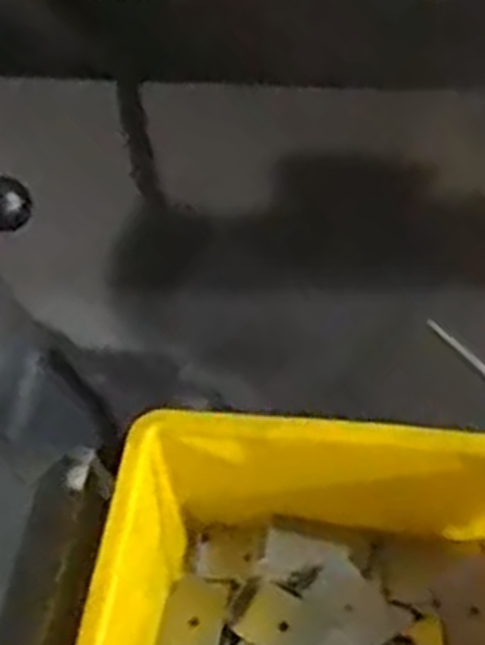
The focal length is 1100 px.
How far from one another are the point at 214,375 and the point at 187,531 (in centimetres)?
13.1

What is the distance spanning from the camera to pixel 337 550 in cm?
68.1

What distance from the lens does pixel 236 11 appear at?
1.297 metres

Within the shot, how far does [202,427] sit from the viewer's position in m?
0.641

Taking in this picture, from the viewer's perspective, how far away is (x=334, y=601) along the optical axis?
0.660 m

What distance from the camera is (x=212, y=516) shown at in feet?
2.321

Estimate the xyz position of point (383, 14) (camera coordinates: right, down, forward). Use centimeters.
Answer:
(16.2, -34.7, 127.2)

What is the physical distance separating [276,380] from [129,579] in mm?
226

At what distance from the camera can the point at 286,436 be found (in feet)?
2.090

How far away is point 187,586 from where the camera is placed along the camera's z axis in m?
0.691

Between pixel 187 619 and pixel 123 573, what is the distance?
0.086 metres

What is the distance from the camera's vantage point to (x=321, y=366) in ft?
2.586

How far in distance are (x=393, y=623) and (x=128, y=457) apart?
0.629ft

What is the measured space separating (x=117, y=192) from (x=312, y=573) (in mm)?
382

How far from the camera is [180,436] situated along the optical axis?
2.123 feet

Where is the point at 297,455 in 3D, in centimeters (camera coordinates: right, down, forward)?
(3.3, 7.9, 64.4)

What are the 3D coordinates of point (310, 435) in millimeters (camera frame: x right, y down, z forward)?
(40, 66, 633)
